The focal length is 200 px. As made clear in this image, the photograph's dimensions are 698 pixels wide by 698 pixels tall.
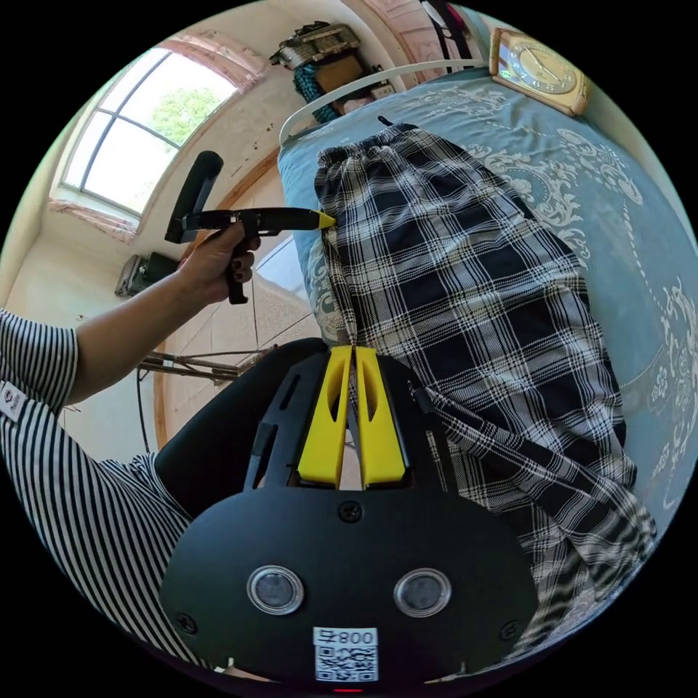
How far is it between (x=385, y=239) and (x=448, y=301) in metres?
0.130

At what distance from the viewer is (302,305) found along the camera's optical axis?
3.681 feet

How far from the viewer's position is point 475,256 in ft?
0.685

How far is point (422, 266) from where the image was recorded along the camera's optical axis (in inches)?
9.27

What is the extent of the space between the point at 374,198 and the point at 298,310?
0.917 m

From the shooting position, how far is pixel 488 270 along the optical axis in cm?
19.9

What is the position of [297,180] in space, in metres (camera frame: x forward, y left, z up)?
(0.410, 0.141, 0.464)

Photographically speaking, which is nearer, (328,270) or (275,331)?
(328,270)

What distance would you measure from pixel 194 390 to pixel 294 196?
204.6 centimetres

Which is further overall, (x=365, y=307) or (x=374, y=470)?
(x=365, y=307)

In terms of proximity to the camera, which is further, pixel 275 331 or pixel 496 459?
pixel 275 331

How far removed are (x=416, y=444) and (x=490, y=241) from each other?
27.0 centimetres

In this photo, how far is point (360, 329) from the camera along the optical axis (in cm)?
25.8

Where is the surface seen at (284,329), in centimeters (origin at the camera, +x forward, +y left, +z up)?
(116.6, 39.3, 17.1)

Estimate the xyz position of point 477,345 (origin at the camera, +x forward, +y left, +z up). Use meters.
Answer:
(0.200, -0.137, 0.014)

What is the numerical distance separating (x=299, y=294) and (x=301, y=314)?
133 mm

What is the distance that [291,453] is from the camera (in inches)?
2.52

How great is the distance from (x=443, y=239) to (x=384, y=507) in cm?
29.2

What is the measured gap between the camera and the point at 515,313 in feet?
0.590

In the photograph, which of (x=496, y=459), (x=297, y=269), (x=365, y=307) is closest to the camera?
(x=496, y=459)

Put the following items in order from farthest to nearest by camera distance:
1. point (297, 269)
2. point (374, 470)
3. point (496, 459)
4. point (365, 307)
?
point (297, 269), point (365, 307), point (496, 459), point (374, 470)

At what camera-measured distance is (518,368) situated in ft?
0.580

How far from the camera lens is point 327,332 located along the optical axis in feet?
0.920
